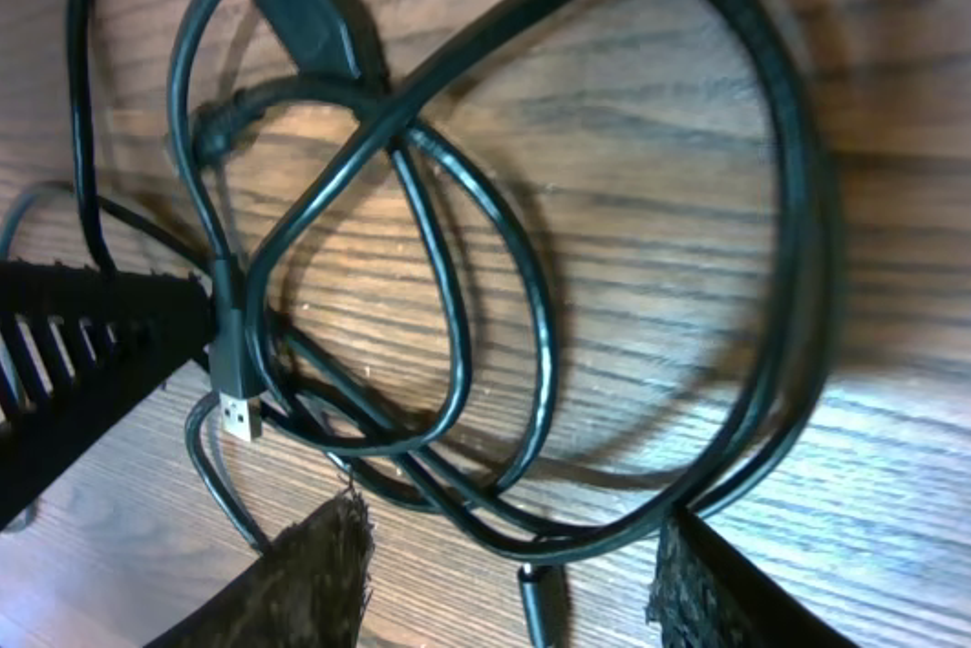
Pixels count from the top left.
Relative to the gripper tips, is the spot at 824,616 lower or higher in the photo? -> The spot at 824,616 is lower in the photo.
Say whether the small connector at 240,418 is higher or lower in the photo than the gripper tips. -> In the photo, the small connector at 240,418 appears higher than the gripper tips.
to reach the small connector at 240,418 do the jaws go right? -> nope
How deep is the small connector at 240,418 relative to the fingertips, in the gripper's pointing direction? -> Close to 6.2 centimeters.
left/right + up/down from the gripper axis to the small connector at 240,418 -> The gripper should go 7.6 centimeters to the left and 2.1 centimeters down.
